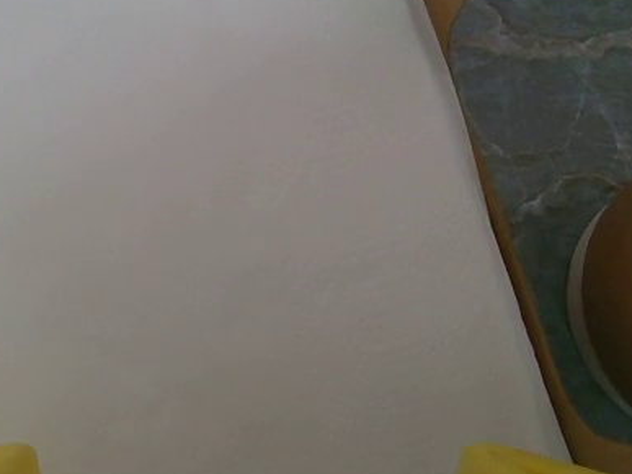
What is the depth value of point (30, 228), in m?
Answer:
0.114 m.
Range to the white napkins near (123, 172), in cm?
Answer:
11.8 cm.
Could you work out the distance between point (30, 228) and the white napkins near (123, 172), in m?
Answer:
0.020 m.
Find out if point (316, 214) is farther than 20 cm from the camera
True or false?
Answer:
False.
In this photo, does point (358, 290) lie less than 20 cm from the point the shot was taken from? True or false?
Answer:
True.
